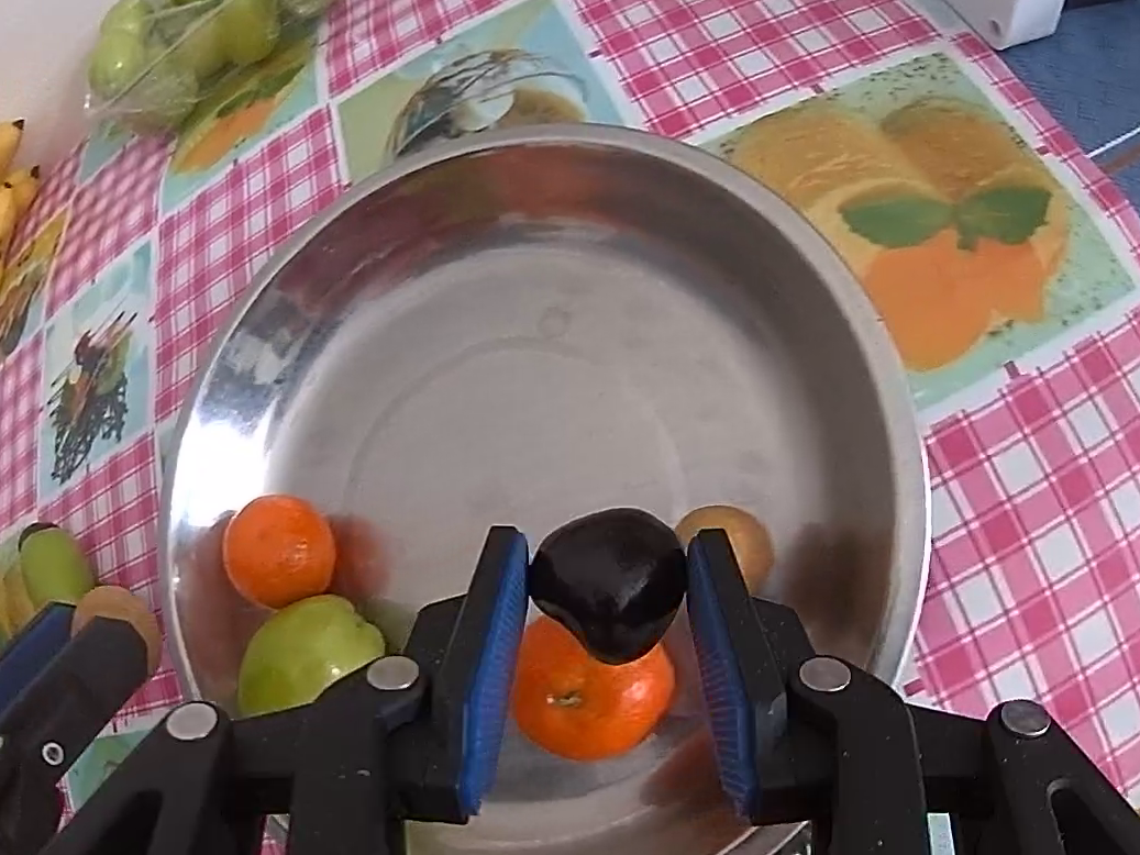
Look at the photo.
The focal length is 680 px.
How much jaw opening does the dark plum @ x=610, y=583 require, in mm?
=> 27
What distance separates the dark plum @ x=610, y=583 from the camera, in mm?
=> 115
